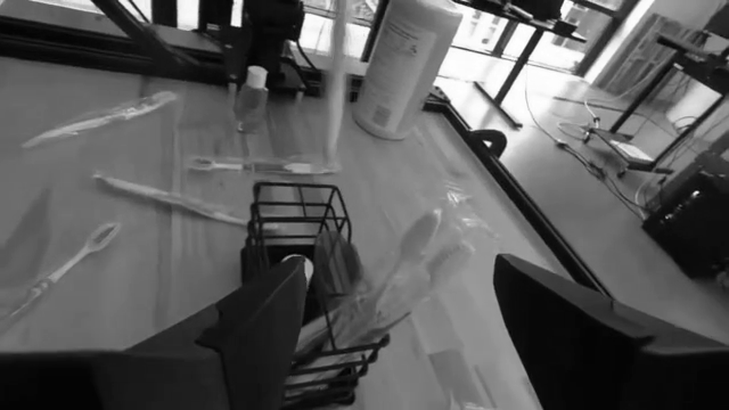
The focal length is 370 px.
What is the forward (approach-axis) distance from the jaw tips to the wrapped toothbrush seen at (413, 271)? 8.9 centimeters more.
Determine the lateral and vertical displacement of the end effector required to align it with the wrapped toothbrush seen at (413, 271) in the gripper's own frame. Go 1.3 centimeters right and 5.5 centimeters down.
